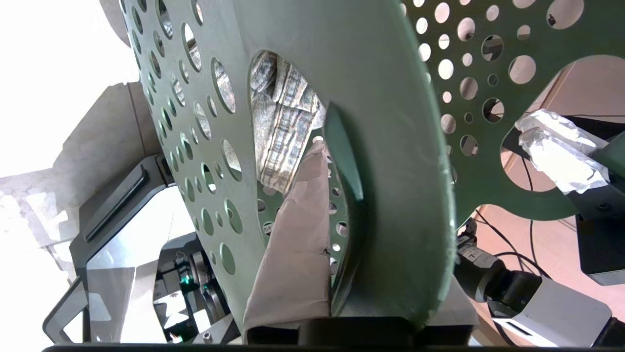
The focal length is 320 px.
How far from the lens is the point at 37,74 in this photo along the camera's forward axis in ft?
1.595

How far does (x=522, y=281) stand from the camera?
0.466 m

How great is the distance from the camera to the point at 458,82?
21.7 centimetres

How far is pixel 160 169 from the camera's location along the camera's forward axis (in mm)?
404

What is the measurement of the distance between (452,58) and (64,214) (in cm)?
72.2

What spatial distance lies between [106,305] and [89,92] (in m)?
0.341

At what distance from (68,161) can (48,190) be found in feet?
0.239

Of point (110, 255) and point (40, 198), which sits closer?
point (110, 255)

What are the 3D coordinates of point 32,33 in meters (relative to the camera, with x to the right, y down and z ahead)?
(-0.407, -0.211, 0.461)

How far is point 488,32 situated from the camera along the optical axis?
198 millimetres

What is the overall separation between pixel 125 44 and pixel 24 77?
0.509ft

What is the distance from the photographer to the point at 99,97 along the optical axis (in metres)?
0.531

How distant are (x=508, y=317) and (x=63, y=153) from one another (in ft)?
2.542

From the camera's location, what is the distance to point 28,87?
488 millimetres

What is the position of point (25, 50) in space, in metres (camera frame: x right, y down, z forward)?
(-0.422, -0.189, 0.467)

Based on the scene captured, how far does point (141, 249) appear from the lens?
1.383 feet

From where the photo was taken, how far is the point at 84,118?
53.8cm

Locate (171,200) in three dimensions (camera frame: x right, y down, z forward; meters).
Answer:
(-0.177, 0.027, 0.400)

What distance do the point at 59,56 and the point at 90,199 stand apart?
267 mm
